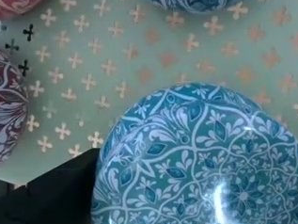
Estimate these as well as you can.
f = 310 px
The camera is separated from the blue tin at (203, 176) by 77 millimetres.
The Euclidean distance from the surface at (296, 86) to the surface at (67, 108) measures 91 millimetres.
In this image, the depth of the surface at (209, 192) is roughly 78 millimetres.
